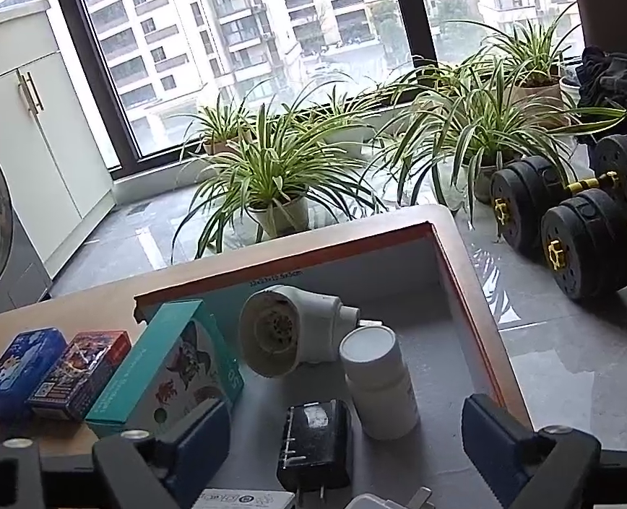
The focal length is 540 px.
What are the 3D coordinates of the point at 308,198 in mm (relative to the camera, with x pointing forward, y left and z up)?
(1292, 12, 135)

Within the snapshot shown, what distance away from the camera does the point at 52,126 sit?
1.674 meters

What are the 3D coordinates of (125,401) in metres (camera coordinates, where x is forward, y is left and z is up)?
(0.247, 0.093, -0.071)

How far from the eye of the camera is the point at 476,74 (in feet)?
4.468

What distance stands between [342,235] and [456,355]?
0.206m

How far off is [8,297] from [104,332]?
1101 mm

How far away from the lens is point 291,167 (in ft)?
4.137

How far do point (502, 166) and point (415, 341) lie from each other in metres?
0.888

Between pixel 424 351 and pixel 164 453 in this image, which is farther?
pixel 424 351

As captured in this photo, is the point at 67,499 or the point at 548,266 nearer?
the point at 67,499

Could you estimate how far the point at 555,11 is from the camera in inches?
63.33

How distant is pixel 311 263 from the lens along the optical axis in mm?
370

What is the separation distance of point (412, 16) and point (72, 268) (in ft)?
4.627

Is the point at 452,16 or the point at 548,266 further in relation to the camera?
the point at 452,16

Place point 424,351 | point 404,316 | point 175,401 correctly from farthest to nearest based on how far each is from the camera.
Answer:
point 404,316 > point 424,351 > point 175,401

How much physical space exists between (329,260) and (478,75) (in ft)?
3.966

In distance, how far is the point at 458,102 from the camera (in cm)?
113.8

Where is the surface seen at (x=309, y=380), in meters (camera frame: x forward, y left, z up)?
(0.324, 0.003, -0.077)

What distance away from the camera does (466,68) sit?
1526 mm

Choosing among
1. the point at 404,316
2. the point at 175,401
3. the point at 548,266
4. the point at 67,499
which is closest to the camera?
the point at 67,499

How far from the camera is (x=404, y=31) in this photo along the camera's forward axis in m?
1.742

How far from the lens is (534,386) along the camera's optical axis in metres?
0.740
